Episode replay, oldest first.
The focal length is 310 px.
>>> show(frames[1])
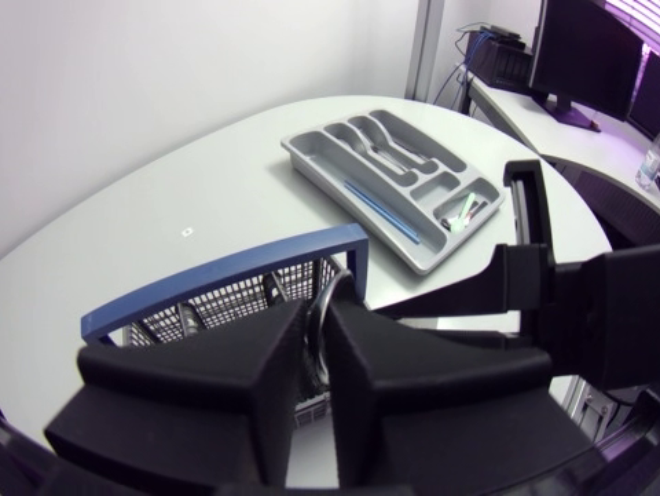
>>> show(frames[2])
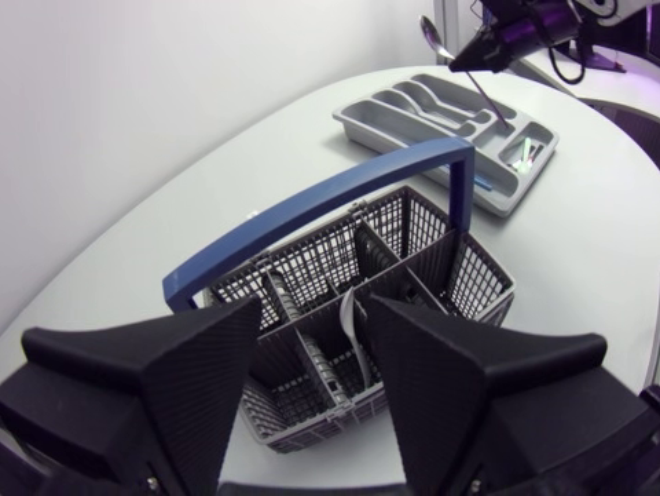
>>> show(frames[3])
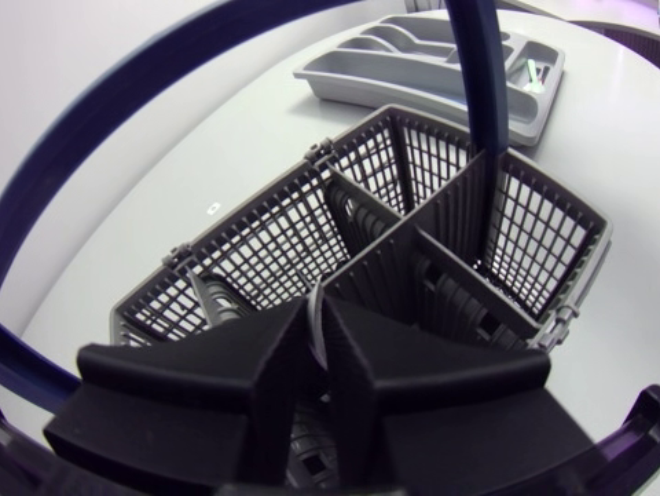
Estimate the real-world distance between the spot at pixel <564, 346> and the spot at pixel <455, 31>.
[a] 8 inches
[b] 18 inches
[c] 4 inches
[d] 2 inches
[a] 8 inches
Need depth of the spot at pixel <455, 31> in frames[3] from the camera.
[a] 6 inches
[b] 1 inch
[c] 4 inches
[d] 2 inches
[c] 4 inches
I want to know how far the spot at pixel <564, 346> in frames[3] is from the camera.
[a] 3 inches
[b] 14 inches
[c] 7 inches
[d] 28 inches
[c] 7 inches
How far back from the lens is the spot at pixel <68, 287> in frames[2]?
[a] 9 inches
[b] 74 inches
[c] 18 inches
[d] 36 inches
[c] 18 inches
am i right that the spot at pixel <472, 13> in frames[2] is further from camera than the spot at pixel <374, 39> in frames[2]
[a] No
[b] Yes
[b] Yes
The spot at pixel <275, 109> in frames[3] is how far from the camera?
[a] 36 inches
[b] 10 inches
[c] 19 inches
[c] 19 inches
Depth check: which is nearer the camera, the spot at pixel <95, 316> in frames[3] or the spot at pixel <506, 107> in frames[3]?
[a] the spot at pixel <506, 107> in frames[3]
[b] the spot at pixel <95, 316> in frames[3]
[a] the spot at pixel <506, 107> in frames[3]
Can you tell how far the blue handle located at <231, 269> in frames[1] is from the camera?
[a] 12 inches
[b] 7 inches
[b] 7 inches
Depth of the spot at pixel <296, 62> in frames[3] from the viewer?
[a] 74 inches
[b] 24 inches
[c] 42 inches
[b] 24 inches
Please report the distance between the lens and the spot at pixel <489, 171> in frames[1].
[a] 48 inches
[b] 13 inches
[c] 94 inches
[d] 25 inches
[d] 25 inches
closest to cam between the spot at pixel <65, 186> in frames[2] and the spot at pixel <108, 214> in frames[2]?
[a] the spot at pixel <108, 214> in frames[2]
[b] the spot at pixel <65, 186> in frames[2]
[b] the spot at pixel <65, 186> in frames[2]
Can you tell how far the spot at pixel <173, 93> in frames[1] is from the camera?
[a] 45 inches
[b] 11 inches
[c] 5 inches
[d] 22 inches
[d] 22 inches
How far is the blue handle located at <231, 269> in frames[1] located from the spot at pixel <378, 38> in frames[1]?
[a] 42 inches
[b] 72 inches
[a] 42 inches
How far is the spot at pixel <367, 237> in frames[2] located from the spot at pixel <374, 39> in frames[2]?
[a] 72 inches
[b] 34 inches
[b] 34 inches
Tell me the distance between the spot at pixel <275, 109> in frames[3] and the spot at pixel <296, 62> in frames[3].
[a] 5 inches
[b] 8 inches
[b] 8 inches
